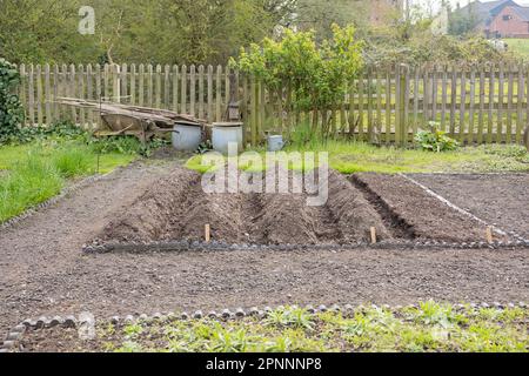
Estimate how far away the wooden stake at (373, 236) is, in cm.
643.0
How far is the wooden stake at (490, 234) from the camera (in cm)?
648.8
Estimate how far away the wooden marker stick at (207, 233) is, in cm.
645.1
